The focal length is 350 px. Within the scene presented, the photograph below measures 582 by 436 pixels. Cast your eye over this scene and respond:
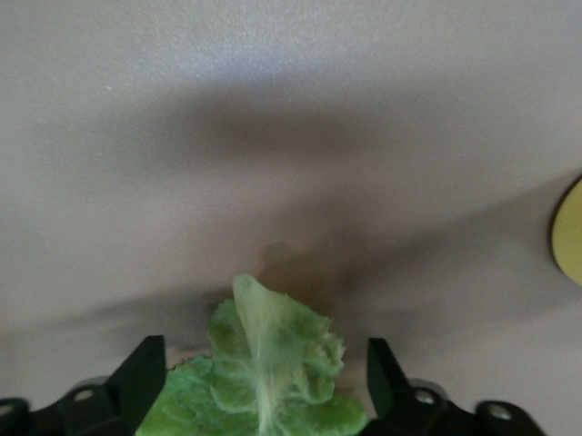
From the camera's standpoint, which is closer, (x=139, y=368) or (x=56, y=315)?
(x=139, y=368)

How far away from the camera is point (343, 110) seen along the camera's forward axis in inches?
5.19

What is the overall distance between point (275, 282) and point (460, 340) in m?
0.096

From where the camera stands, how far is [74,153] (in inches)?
5.28

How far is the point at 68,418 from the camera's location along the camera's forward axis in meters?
0.096

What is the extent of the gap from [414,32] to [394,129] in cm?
3.4

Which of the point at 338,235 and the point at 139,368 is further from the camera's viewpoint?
the point at 338,235

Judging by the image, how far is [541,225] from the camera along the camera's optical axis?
0.150 m

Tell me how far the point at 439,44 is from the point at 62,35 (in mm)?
132

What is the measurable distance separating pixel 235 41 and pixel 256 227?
0.231ft

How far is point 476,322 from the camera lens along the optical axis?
6.59 inches

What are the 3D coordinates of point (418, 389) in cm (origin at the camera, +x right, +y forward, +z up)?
(4.0, 11.1, -5.4)

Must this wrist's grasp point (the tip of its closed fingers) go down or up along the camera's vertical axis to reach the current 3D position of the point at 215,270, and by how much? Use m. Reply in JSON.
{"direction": "up", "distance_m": 0.038}

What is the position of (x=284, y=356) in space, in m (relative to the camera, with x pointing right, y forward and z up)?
(-0.004, 0.149, -0.058)

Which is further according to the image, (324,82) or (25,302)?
(25,302)

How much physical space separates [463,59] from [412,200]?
0.180 ft

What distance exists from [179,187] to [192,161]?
0.012 metres

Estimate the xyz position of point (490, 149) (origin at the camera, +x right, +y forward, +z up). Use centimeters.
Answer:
(7.8, 13.8, 2.8)

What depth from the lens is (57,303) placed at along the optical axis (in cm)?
15.7

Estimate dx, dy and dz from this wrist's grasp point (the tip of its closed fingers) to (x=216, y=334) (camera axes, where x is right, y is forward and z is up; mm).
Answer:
(-23, -9, 9)

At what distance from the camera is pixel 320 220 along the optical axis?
14.7cm

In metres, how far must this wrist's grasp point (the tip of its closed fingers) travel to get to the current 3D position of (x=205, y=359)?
0.033

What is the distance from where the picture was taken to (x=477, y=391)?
0.603 feet

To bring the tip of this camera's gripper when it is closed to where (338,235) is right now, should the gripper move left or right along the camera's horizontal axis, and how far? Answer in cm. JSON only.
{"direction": "right", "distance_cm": 3.0}

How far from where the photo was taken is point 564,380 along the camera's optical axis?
183mm
